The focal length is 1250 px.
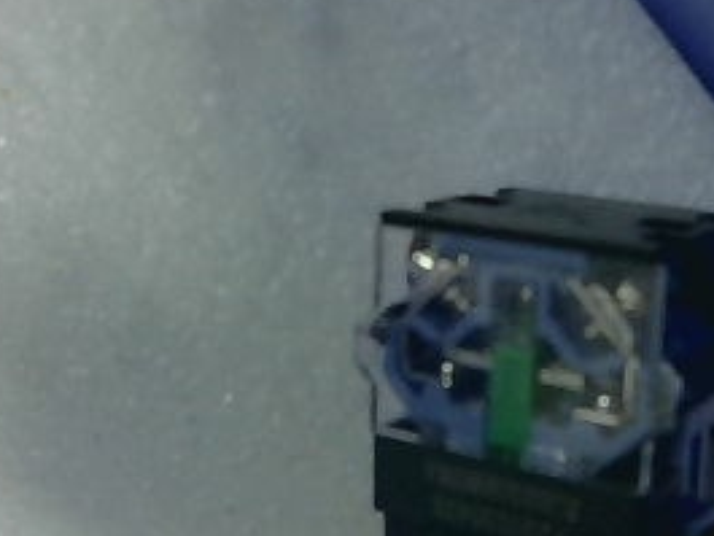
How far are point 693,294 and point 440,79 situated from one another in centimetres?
4.6

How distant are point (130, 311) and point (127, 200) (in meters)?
0.01

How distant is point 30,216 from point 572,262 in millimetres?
71

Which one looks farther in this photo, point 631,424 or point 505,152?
point 505,152

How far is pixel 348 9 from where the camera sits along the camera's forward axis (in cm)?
15.7

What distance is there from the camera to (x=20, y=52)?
15.9 cm

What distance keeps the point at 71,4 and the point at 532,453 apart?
0.08 metres

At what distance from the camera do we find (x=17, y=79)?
0.16 metres

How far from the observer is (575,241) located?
0.13m

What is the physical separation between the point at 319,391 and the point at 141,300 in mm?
26

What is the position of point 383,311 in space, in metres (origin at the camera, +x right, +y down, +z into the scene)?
(0.003, 0.005, 0.146)

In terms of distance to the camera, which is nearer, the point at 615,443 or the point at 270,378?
the point at 615,443

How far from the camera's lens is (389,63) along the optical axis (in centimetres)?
15.8

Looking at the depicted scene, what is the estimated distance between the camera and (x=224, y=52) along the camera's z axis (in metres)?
0.16

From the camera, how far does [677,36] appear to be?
0.15 m

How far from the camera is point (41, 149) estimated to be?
16.0cm

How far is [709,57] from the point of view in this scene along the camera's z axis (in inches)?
5.81

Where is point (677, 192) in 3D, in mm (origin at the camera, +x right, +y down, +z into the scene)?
(42, -10, 161)

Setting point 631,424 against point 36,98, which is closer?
point 631,424

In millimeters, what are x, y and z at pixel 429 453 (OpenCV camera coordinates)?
(8, 21, 142)
